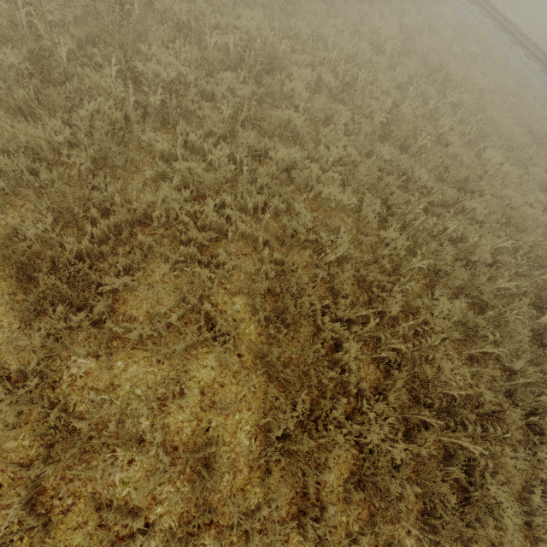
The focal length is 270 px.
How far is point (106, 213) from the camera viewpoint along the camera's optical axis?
12.6 ft

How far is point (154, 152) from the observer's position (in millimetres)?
4438

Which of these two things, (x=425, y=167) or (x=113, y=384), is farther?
(x=425, y=167)

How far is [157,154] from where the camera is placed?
4.18 metres

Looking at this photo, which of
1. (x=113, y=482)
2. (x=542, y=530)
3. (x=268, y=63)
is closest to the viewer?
(x=113, y=482)

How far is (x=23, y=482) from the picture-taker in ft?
8.37

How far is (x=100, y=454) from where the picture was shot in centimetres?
280

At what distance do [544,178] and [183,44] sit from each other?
10.6 meters

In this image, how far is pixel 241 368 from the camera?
3.50 meters

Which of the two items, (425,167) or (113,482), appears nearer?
(113,482)

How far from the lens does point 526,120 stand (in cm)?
976

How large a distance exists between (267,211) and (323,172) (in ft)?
6.70

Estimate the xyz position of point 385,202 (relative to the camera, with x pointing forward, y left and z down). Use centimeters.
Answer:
(602, -246, -155)

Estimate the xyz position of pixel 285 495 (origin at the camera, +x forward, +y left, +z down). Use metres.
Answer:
(3.05, -0.13, 2.47)

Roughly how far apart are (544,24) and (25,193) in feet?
96.4

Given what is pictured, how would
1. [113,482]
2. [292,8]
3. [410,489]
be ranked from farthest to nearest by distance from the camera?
[292,8] → [410,489] → [113,482]

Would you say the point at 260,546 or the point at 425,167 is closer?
the point at 260,546

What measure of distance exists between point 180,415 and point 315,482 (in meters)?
1.83

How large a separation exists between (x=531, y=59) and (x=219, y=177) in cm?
1755

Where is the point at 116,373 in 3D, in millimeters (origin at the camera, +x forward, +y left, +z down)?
(3137, 1799, 1152)

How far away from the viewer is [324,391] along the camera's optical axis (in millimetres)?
3697

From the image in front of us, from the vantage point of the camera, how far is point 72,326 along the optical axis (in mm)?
2830

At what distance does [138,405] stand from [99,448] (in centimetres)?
49
